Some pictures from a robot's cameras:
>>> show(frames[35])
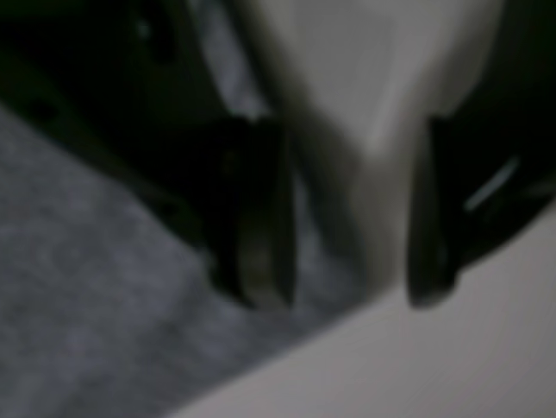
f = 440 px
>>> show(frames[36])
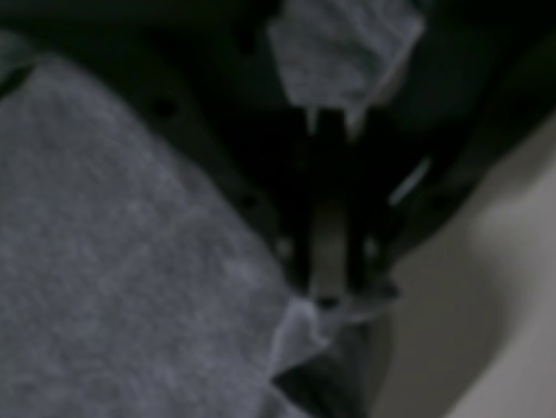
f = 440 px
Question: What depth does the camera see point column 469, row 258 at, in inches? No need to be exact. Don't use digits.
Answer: Six inches.

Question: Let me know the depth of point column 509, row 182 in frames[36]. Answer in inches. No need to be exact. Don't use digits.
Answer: Six inches.

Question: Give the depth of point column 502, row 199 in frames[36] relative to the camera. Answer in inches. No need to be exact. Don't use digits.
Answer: Six inches.

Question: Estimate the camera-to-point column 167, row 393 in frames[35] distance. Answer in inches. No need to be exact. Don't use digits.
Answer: Six inches.

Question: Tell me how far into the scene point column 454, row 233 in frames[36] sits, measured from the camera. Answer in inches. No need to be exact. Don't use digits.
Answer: Six inches.

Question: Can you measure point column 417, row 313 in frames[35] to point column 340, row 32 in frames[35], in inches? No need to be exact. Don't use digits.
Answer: Four inches.

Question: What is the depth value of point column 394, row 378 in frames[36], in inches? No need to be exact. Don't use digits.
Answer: Six inches.

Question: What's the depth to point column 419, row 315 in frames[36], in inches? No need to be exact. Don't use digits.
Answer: Six inches.

